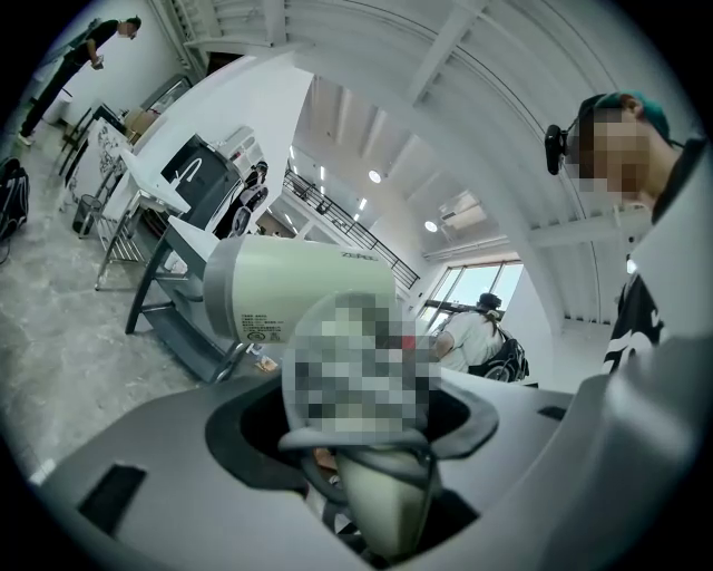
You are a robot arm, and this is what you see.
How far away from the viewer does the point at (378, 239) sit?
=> 726.7 cm.
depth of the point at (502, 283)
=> 369.4 cm.
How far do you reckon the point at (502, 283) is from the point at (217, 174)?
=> 598.3 cm.
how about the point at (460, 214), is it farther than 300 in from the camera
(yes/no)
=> No.
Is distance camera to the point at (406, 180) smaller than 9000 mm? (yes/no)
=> Yes.
